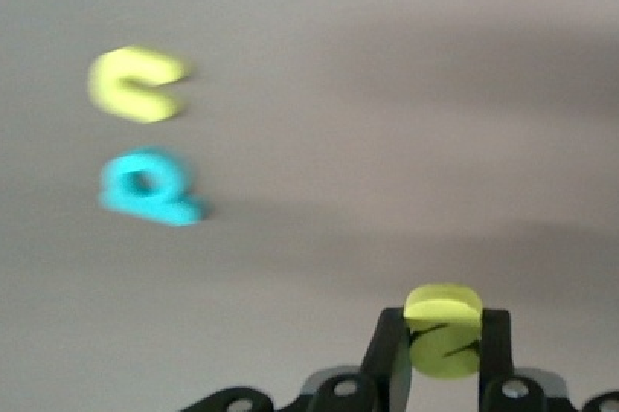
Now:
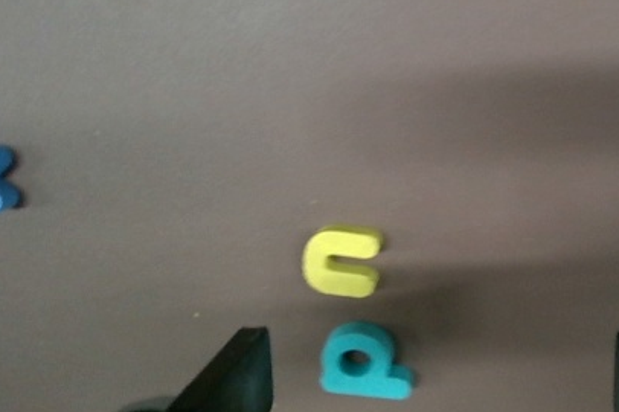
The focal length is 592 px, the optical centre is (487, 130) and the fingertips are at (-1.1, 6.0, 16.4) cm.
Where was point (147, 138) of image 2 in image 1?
out of view
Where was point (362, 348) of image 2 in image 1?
[152, 171]
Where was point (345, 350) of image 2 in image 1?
[131, 170]
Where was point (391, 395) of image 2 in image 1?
[171, 220]
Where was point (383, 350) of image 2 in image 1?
[177, 177]
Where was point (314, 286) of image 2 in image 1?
[98, 104]
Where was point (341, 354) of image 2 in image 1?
[126, 174]
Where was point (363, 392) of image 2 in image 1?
[140, 212]
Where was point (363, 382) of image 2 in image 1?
[144, 203]
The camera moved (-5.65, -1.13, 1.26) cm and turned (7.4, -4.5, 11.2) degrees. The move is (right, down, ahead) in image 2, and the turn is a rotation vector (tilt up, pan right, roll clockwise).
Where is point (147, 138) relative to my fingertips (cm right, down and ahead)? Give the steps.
In image 1: out of view, so can't triangulate
Depth by eye ≈ 20.0 cm
Right of the camera = (x − centre x) × depth / focal length = (147 − 487) × 20.0 / 592 = -11.5 cm
Down from the camera = (y − centre y) × depth / focal length = (138 − 130) × 20.0 / 592 = 0.3 cm
Offset = (right, down, depth) − fingertips = (-11.5, 0.3, 20.0) − (-1.1, 6.0, 16.4) = (-10.4, -5.7, 3.6) cm
If I closed now, would that point be between the fingertips? no
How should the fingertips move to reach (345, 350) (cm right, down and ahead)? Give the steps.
In image 1: (131, 170)
Lens distortion: small
Without the rotation = (131, 170) rotated by (-7.4, 4.5, -11.2) degrees = (205, 307)
Shift in x = 205 − 345 = -140 px
Pixels from centre = 205 − 487 = -282 px
Depth = (focal length × move right − pixels from centre × move ahead) / shift = (592 × (-5.65) − (-282) × 1.26) / (-140) = (-3344.8 − (-355.32)) / (-140) = -2989.48 / (-140) = 21.4 cm
Right of the camera = (x − centre x) × depth / focal length = (345 − 487) × 21.4 / 592 = -5.1 cm
Down from the camera = (y − centre y) × depth / focal length = (350 − 130) × 21.4 / 592 = 8.0 cm
Offset = (right, down, depth) − fingertips = (-5.1, 8.0, 21.4) − (-1.1, 6.0, 16.4) = (-4.0, 2.0, 5.0) cm
If I closed now, would that point be between the fingertips? no
